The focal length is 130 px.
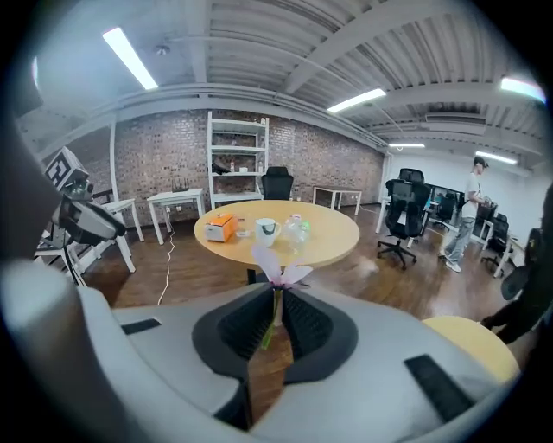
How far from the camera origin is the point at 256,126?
1986 mm

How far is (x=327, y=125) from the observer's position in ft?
10.022

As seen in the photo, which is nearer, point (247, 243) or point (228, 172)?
point (247, 243)

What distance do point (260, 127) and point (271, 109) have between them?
3.139ft

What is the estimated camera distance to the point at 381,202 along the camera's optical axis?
503.5 centimetres

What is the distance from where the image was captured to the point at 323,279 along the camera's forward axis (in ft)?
4.105

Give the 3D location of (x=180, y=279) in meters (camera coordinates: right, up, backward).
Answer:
(-1.035, -0.646, -1.120)

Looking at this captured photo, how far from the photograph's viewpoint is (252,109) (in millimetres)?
2286

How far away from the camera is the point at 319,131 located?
3.083 metres

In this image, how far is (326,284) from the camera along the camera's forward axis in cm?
119.3

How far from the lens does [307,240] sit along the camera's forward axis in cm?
53.4

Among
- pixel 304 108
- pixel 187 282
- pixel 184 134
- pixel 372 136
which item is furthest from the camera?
pixel 372 136

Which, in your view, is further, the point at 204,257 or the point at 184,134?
the point at 184,134

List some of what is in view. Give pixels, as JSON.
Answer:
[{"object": "flower", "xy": [270, 264]}]

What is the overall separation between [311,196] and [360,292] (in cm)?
290.8

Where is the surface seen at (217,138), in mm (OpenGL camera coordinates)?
(-1224, 1610, -2266)

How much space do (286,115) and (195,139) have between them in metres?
2.078

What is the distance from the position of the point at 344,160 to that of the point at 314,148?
49.44 inches
